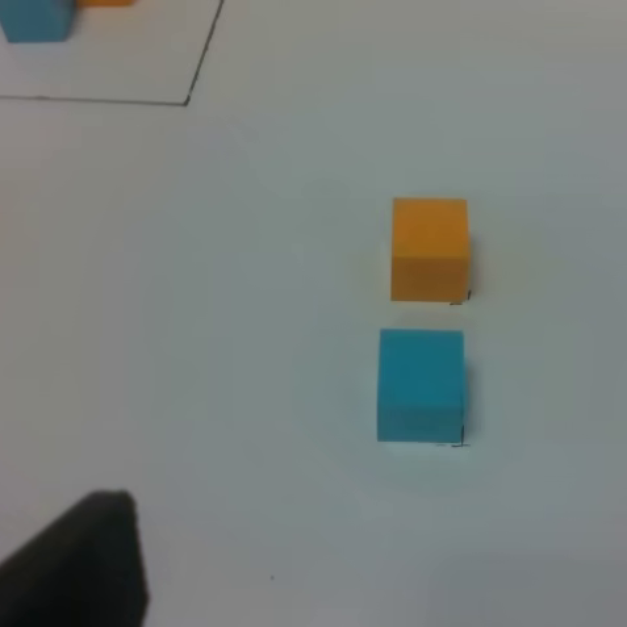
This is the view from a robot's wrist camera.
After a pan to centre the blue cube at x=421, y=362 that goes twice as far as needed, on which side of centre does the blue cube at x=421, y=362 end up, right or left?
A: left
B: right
A
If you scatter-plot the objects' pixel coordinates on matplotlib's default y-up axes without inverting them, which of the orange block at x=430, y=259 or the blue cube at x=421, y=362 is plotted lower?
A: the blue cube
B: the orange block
B
